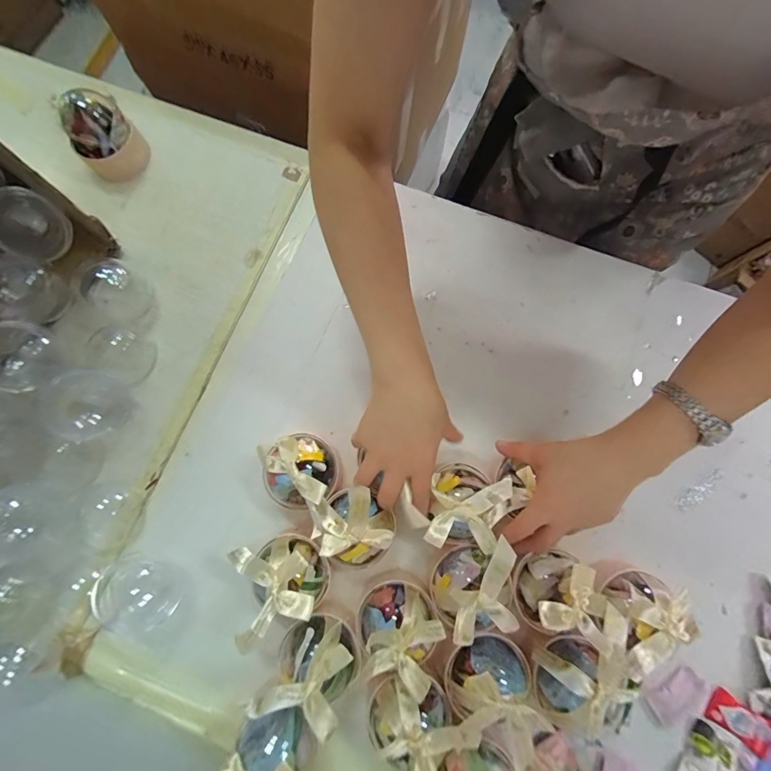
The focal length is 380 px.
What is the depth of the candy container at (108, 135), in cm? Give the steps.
Edge pixels: (68, 90), (136, 178)
Actual size ≈ 15.0 cm
Size in the image = √((136 - 68)² + (178 - 90)²) = 111 px
Distance = focal length × actual size / size in the image = 380 × 15.0 / 111 = 51.4 cm
